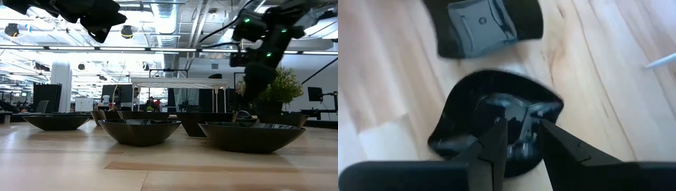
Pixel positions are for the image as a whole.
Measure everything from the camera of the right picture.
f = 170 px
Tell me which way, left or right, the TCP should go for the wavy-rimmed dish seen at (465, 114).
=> left
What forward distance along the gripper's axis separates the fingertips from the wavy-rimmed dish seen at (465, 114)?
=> 1.0 in
